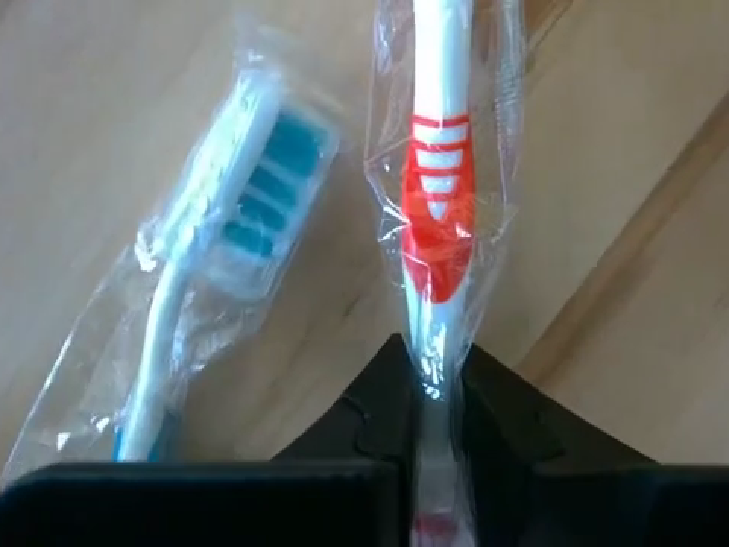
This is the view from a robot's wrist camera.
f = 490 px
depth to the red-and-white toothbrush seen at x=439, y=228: 8.2 cm
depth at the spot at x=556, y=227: 10.9 cm
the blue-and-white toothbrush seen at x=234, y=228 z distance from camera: 9.3 cm
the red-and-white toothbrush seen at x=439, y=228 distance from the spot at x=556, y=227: 4.1 cm
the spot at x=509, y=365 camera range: 11.4 cm
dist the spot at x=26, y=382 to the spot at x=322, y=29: 9.3 cm
